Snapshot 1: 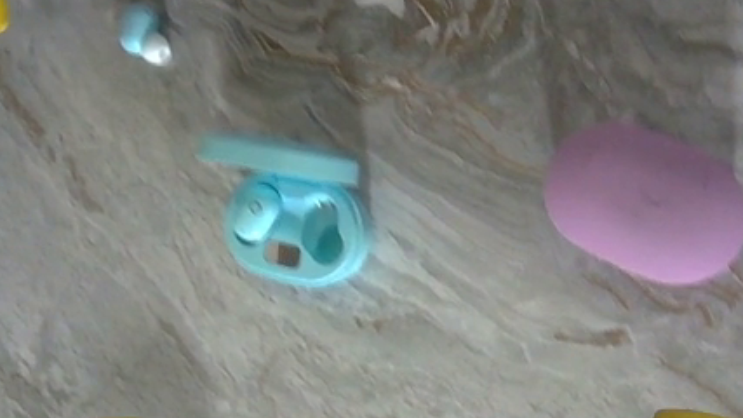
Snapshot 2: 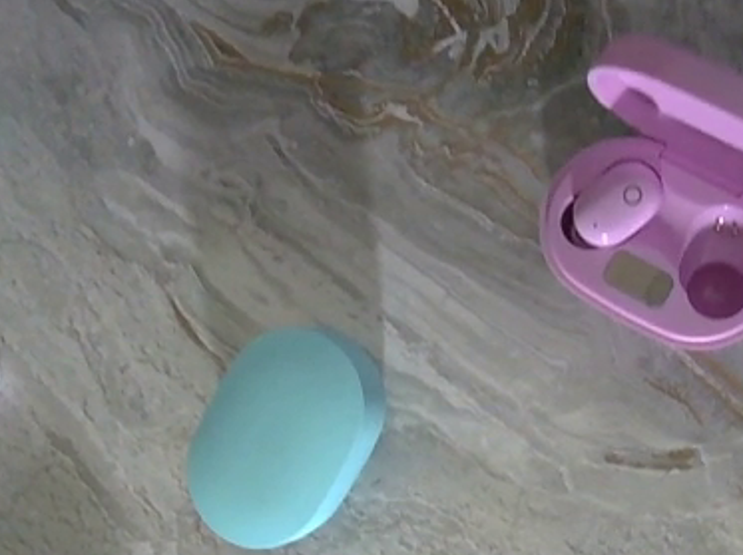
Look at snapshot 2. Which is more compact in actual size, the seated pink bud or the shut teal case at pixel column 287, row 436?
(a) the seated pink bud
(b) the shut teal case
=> a
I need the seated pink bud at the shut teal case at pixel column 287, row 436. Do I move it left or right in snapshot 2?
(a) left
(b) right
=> a
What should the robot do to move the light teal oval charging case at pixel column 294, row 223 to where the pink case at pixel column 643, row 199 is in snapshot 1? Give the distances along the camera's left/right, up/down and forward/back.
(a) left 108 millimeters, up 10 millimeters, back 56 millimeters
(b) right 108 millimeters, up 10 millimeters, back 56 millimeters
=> b
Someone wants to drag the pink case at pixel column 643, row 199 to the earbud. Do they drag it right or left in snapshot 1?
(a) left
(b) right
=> a
